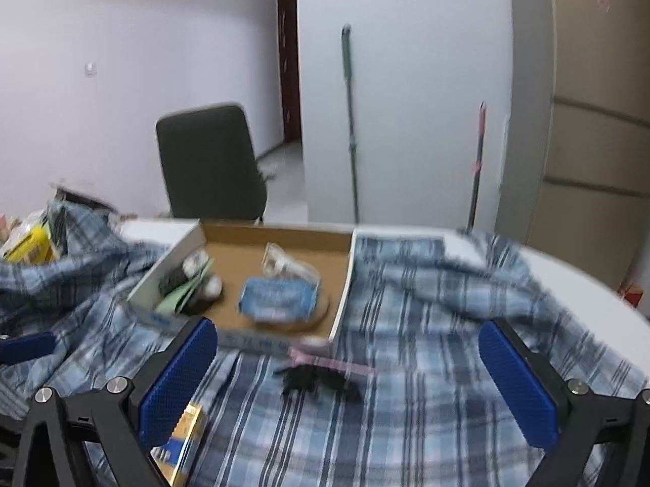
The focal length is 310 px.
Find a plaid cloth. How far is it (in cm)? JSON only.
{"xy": [421, 465], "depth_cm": 18.0}
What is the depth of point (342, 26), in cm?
116.4
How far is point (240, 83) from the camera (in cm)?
297.1
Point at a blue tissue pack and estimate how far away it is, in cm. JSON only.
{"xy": [266, 300], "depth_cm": 29.6}
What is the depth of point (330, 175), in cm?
150.6
